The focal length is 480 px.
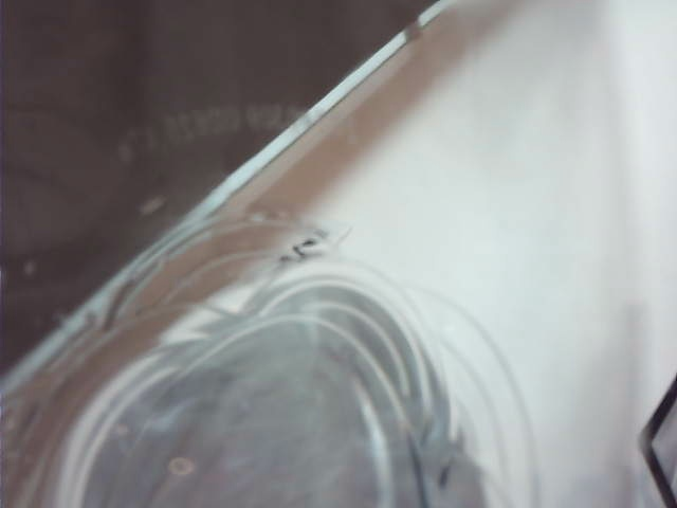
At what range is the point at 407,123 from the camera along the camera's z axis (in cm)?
44.6

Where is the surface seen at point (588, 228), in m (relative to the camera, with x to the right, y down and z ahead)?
(0.142, -0.016, 0.284)

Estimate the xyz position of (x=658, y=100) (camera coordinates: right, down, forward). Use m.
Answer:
(0.223, -0.111, 0.345)

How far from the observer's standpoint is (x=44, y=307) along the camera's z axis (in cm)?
36.8

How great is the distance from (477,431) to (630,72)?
12.56 inches

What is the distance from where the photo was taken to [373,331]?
0.278m

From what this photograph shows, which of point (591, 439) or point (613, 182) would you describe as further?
point (613, 182)

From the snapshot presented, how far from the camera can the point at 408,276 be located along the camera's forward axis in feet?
1.012

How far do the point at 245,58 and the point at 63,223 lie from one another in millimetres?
202

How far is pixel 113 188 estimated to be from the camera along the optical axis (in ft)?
1.241

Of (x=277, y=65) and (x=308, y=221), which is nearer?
(x=308, y=221)

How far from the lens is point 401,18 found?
0.544 meters

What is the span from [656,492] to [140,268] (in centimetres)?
37.2

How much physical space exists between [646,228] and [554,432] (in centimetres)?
13.3

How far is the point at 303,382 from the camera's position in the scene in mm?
255

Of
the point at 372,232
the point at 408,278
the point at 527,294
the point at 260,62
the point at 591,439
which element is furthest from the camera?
the point at 260,62

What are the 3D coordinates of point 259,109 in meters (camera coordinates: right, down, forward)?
(-0.082, -0.136, 0.449)

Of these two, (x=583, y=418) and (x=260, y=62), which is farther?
(x=260, y=62)

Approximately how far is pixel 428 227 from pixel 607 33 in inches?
10.77

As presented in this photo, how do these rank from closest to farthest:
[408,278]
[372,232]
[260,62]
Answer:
[408,278]
[372,232]
[260,62]

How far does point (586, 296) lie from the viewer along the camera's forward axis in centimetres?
25.3

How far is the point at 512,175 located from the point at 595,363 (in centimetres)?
15.8

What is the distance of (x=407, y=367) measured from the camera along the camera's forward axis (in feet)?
0.842
